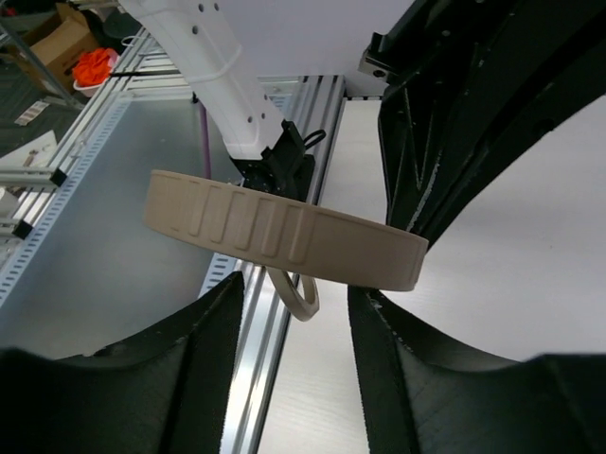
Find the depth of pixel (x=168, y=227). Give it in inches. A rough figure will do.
roughly 5 inches

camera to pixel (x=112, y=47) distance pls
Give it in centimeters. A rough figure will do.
roughly 276 centimeters

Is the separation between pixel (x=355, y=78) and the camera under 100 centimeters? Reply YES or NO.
YES

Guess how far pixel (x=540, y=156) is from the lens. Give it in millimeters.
roughly 520 millimeters

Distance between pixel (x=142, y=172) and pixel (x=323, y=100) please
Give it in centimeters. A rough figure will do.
roughly 36 centimeters

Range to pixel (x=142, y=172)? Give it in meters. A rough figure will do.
roughly 0.69 meters

